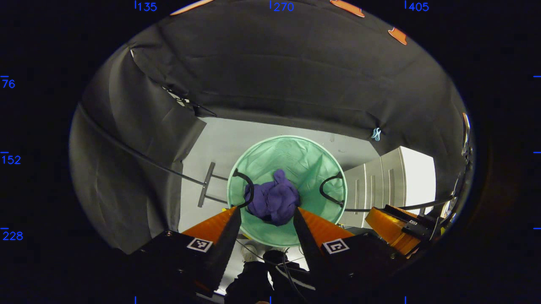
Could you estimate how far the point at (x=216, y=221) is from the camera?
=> about 4 in
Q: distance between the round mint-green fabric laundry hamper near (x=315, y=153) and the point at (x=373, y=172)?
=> about 12 in
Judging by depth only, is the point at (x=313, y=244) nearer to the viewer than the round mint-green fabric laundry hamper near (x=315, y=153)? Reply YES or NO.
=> YES
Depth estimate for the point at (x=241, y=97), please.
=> about 28 in
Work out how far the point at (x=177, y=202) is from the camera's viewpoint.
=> about 26 in
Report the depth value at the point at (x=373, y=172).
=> about 18 in
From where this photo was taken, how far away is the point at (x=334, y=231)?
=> about 3 in
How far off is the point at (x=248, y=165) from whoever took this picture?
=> about 18 in
